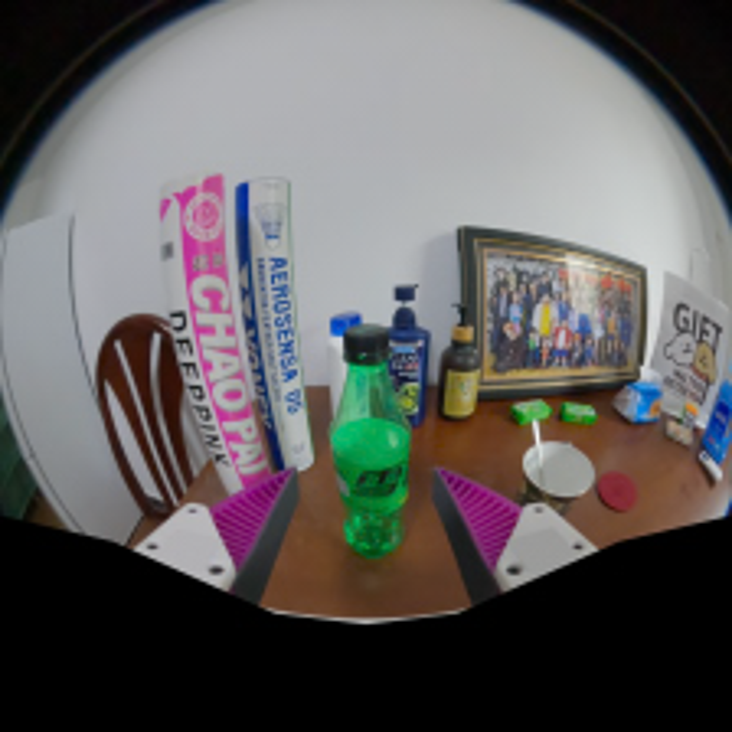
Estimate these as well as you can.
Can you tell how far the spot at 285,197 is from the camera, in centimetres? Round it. 27 cm
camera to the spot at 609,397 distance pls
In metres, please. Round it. 0.52 m
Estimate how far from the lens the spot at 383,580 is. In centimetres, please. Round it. 24 cm
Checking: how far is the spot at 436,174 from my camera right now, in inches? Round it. 19 in
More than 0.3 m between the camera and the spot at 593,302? yes
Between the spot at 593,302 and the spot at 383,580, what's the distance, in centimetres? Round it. 70 cm
